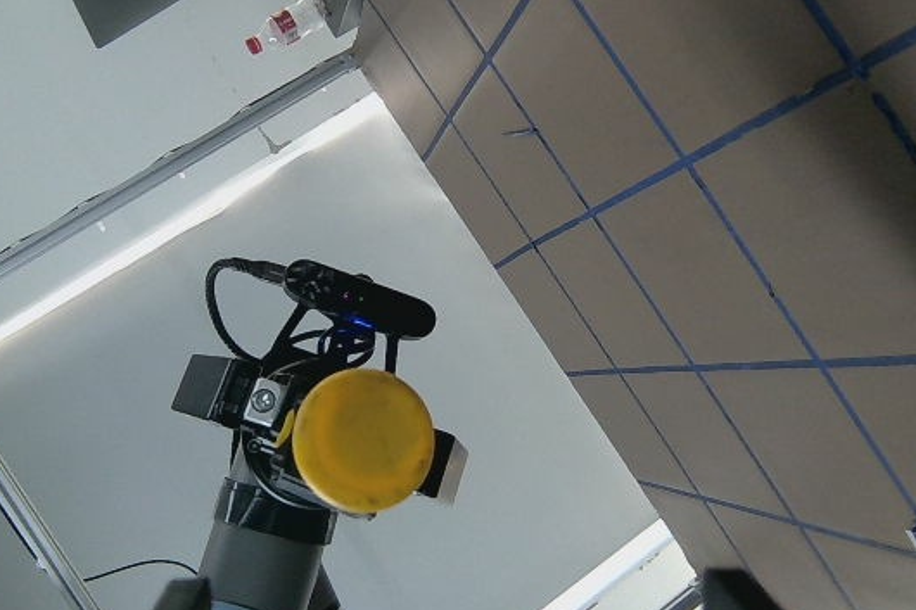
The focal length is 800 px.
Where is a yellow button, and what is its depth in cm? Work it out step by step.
Location: (362, 424)
Endpoints: (362, 368), (362, 512)
Size in pixels = 512 − 368 = 144 px
Actual size ≈ 4.1 cm
Depth = focal length × actual size / size in pixels = 800 × 4.1 / 144 = 22.8 cm
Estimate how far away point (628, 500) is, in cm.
249.3
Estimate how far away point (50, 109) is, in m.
2.431
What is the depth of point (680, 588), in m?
1.509
